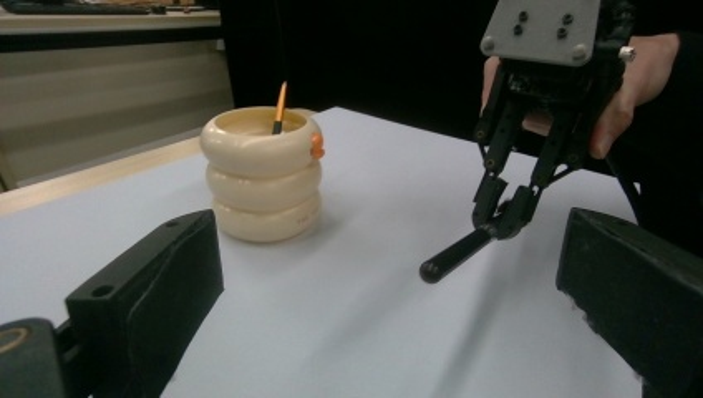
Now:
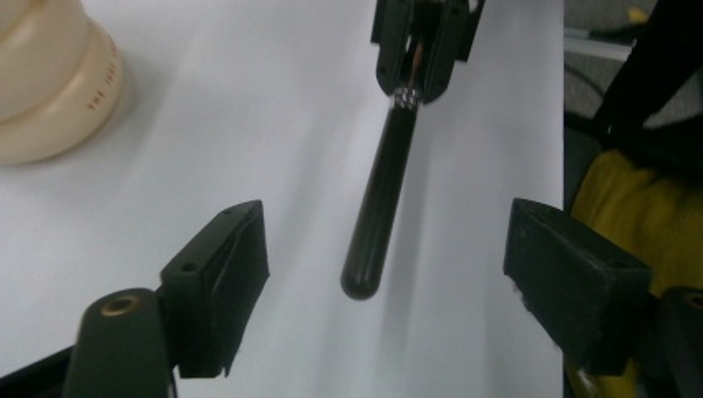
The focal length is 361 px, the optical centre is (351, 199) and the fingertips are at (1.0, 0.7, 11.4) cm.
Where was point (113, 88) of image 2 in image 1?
[312, 218]
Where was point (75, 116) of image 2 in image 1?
[286, 225]
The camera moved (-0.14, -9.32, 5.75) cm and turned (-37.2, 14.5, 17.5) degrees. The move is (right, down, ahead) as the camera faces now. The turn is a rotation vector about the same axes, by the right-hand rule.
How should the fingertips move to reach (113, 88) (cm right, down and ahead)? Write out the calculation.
In image 1: (312, 218)
Lens distortion: small
Corrected for the turn = (312, 218) rotated by (37.2, -14.5, -17.5) degrees = (161, -18)
Shift in y = -18 - 88 = -106 px
Pixels from centre = -18 - 199 = -217 px
Depth = (focal length · move down - pixels from centre · move ahead) / shift = (361 · (-9.32) - (-217) · 5.75) / (-106) = (-3364.52 - (-1247.75)) / (-106) = -2116.77 / (-106) = 20.0 cm
Right of the camera ≈ -13.4 cm
Down from the camera ≈ -6.2 cm
From the fingertips = (right, down, depth) - fingertips = (-13.4, -6.2, 20.0) - (1.0, 0.7, 11.4) = (-14.4, -6.9, 8.6) cm
Between the fingers? no
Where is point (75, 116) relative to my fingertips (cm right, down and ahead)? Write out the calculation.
In image 1: (286, 225)
Lens distortion: small
Corrected for the turn = (286, 225) rotated by (37.2, -14.5, -17.5) degrees = (133, 1)
Shift in y = 1 - 116 = -115 px
Pixels from centre = 1 - 199 = -198 px
Depth = (focal length · move down - pixels from centre · move ahead) / shift = (361 · (-9.32) - (-198) · 5.75) / (-115) = (-3364.52 - (-1138.5)) / (-115) = -2226.02 / (-115) = 19.4 cm
Right of the camera ≈ -15.0 cm
Down from the camera ≈ -4.5 cm
From the fingertips = (right, down, depth) - fingertips = (-15.0, -4.5, 19.4) - (1.0, 0.7, 11.4) = (-16.0, -5.2, 8.0) cm
Between the fingers? no
